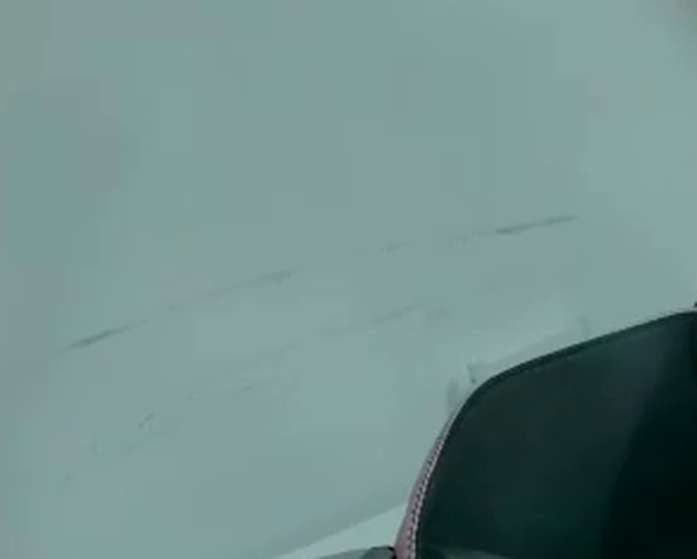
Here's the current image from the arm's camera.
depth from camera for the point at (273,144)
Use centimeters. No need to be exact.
54 centimeters
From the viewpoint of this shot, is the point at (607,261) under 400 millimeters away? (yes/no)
no
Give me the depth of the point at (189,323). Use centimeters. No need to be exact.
48 centimeters
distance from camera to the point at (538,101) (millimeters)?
714 millimeters
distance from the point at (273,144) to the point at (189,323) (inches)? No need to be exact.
11 inches
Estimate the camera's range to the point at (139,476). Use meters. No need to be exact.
0.44 meters
